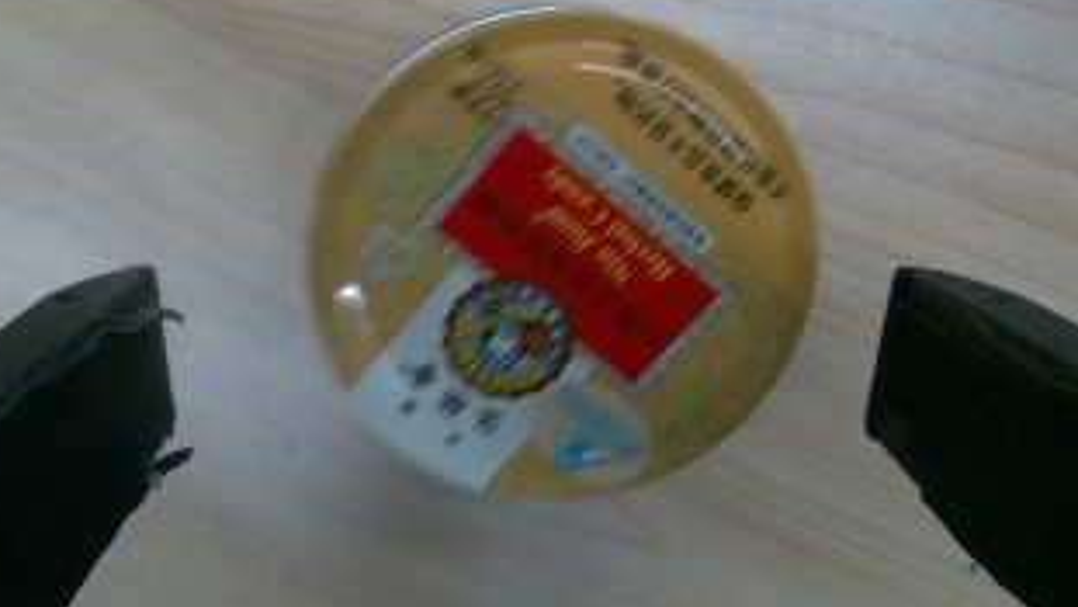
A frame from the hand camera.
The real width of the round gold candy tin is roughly 2.6 inches.
